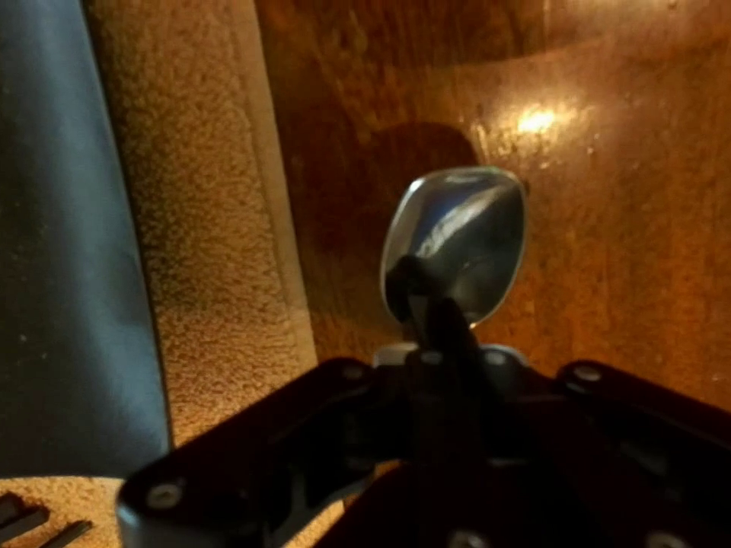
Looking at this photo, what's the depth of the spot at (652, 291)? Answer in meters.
0.182 m from the camera.
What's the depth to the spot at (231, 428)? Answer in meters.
The depth is 0.100 m.
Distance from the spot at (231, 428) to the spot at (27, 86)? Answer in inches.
About 3.5 in, straight-line.
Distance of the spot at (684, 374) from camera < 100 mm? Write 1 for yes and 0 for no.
0
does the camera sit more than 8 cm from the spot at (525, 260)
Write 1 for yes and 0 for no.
1
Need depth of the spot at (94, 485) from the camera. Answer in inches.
It's roughly 7.5 in from the lens.
